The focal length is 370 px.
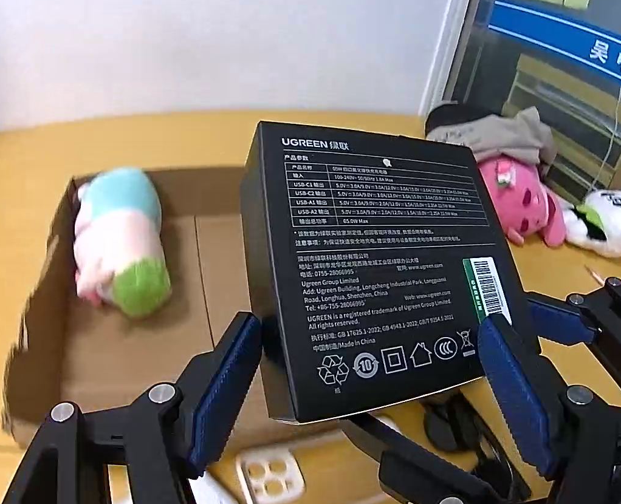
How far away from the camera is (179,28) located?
73.2cm

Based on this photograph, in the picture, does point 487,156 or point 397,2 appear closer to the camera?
point 487,156

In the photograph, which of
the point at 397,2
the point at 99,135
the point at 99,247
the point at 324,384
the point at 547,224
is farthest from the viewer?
the point at 397,2

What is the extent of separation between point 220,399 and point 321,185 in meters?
0.074

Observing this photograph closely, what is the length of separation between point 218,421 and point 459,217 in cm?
11.0

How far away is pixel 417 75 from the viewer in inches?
40.18

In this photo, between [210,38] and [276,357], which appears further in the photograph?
[210,38]

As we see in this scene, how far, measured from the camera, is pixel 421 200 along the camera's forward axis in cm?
13.2

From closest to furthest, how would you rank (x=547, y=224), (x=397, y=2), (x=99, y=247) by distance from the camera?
(x=99, y=247)
(x=547, y=224)
(x=397, y=2)

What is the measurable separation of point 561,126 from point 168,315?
0.981 meters

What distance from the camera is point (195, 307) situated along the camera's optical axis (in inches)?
15.87

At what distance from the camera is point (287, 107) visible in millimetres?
970

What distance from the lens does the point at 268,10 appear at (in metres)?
0.771

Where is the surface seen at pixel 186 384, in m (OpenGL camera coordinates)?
(-0.032, -0.034, -0.088)

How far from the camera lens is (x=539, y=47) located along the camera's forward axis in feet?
2.506

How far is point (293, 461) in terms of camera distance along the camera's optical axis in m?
0.290

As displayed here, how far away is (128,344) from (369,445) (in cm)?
32.0

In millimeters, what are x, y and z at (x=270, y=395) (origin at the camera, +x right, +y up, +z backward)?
(-15, -48, -120)

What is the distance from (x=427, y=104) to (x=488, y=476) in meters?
1.099

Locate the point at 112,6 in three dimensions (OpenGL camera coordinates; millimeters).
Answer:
(-486, 536, -634)

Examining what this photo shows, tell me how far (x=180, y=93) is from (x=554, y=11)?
3.335 ft

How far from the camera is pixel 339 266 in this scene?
11.3 cm

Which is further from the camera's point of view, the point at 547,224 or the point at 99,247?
the point at 547,224
